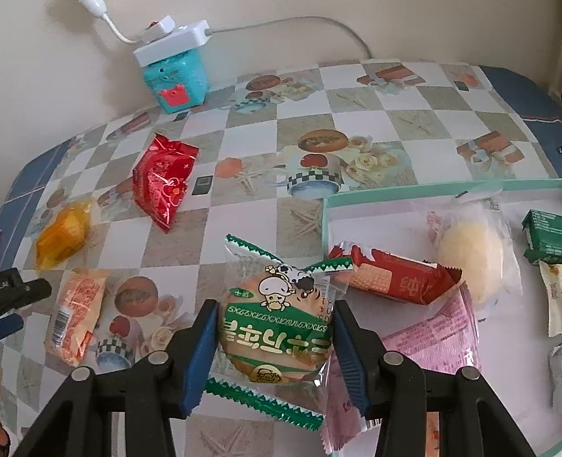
Which is at a greater distance from the camera, the spot at (52, 115) or the spot at (499, 163)?
[a] the spot at (52, 115) [b] the spot at (499, 163)

a

Give me the depth of the spot at (431, 165).
[a] 1.039 meters [b] 0.493 meters [c] 0.234 meters [d] 2.190 meters

c

how far behind the spot at (255, 450), depth-wise, is the spot at (139, 143)?
[a] 0.216 meters [b] 0.473 meters

a

I'd like to know which is nearer the camera: the spot at (199, 447) or the spot at (419, 106).
[a] the spot at (419, 106) [b] the spot at (199, 447)

b

how far the spot at (499, 163) from the spot at (431, 165)
[a] 0.023 meters [b] 0.092 meters [c] 0.011 meters [d] 0.046 meters

b

